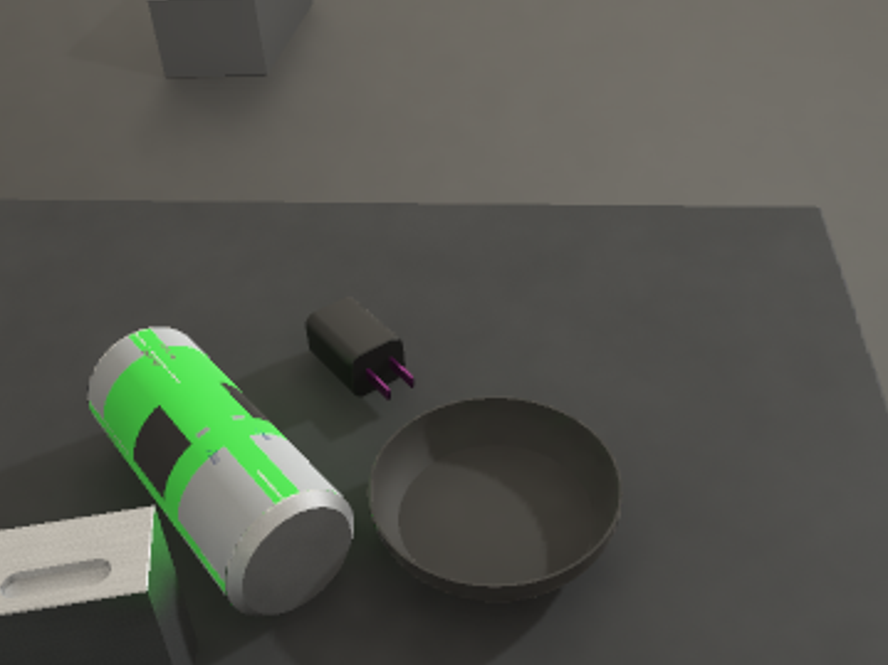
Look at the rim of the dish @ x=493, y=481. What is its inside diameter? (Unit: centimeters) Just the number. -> 9.4
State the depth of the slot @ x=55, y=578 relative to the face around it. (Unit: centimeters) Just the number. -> 0.3
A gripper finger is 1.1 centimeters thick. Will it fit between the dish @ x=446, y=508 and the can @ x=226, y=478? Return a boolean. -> False
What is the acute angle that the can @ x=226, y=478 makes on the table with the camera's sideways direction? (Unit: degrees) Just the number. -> 51
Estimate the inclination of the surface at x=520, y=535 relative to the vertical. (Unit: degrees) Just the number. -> 90
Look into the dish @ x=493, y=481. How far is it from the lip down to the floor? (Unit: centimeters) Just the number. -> 1.8
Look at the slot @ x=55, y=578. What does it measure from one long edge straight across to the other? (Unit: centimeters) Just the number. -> 1.0
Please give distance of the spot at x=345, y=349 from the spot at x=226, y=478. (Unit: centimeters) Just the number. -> 11.2
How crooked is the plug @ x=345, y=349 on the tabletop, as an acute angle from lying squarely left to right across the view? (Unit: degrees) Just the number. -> 54
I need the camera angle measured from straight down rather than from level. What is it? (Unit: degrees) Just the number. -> 52
